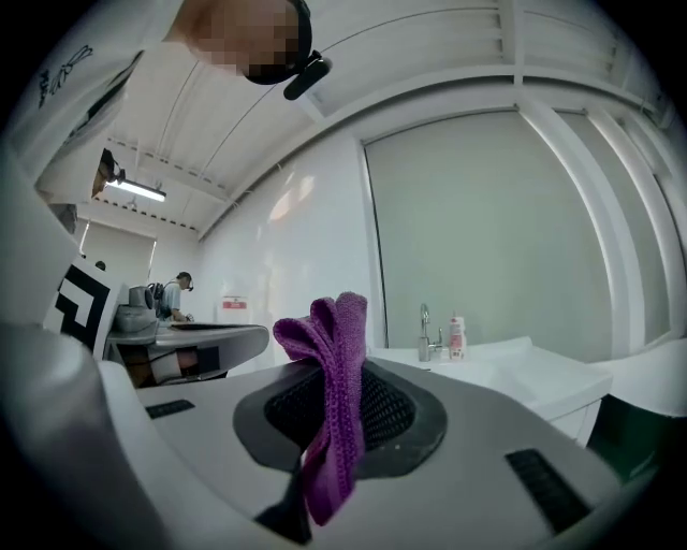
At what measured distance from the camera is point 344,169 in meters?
1.17

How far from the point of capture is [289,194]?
147.7 centimetres

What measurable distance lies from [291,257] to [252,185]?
1.52m

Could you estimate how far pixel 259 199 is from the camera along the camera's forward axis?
1.83 meters

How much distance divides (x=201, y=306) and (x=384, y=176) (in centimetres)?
366.3

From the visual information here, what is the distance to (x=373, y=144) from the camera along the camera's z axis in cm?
128.0

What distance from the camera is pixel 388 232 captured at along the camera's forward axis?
1.10 metres

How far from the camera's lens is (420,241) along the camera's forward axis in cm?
97.6

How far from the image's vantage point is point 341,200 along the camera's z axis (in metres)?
1.12

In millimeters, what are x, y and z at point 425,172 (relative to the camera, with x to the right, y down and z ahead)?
(603, -767, 1010)

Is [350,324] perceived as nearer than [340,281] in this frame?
Yes

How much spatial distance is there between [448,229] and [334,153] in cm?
116.8

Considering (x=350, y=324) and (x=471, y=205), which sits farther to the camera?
(x=471, y=205)

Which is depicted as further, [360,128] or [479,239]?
[360,128]

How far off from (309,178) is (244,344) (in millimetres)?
1588

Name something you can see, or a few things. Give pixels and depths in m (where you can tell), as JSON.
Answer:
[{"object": "small bottle", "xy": [458, 335], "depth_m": 0.588}, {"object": "tap", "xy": [426, 331], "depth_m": 0.652}, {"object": "cloth", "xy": [333, 408]}]

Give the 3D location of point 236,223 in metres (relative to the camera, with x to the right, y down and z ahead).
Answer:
(-1.579, -0.765, 2.078)

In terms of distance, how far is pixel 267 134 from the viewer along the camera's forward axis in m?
1.38
